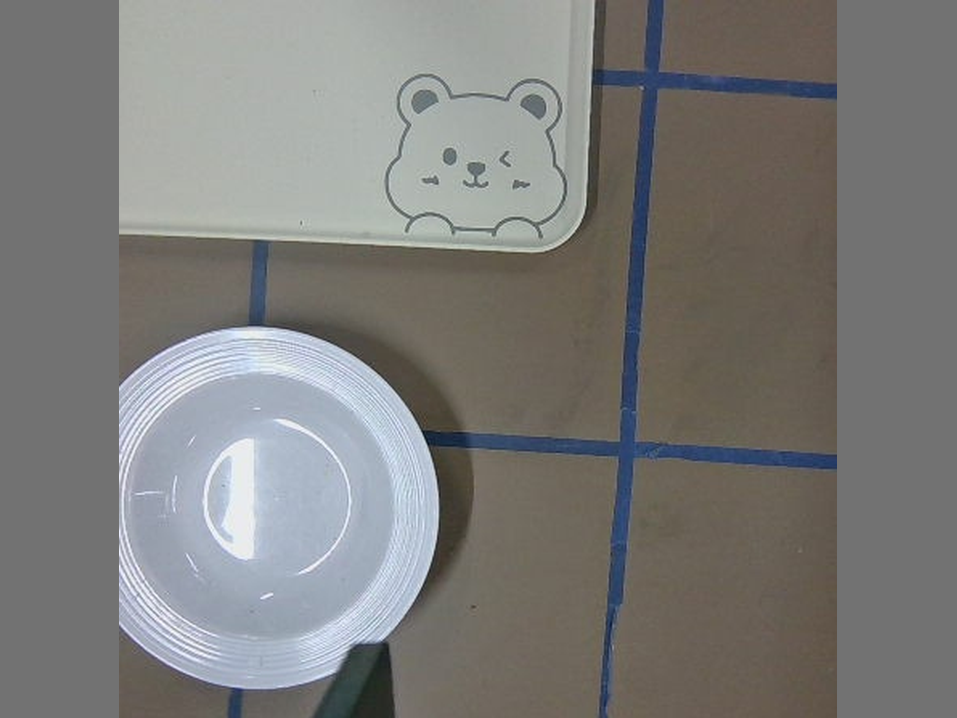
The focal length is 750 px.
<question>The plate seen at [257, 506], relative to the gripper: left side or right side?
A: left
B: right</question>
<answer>A</answer>
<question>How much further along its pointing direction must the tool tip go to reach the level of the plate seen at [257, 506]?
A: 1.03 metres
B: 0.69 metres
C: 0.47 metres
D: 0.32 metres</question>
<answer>D</answer>
